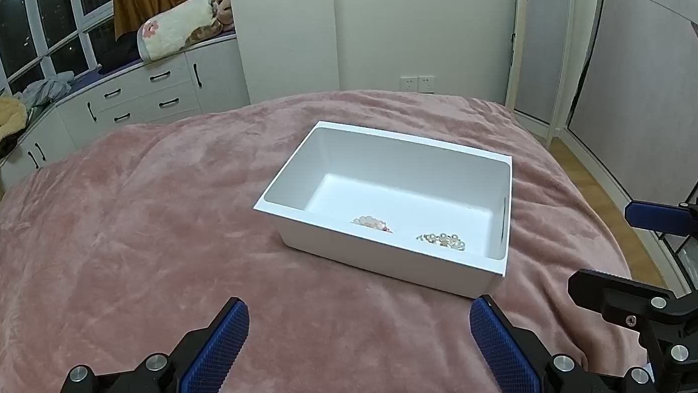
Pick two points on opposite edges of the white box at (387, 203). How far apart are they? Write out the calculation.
Actual size ≈ 18.9 cm
Opposite edges: (372, 271), (404, 134)
Size in the image = √((404 − 372)² + (271 − 134)²) = 141 px
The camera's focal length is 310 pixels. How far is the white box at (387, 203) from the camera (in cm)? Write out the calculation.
Depth = focal length × actual size / size in the image = 310 × 18.9 / 141 = 41.6 cm
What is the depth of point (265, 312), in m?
0.353
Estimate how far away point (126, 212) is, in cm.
44.8
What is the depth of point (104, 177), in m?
0.500
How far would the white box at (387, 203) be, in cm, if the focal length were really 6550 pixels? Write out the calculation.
Depth = focal length × actual size / size in the image = 6550 × 18.9 / 141 = 878.0 cm
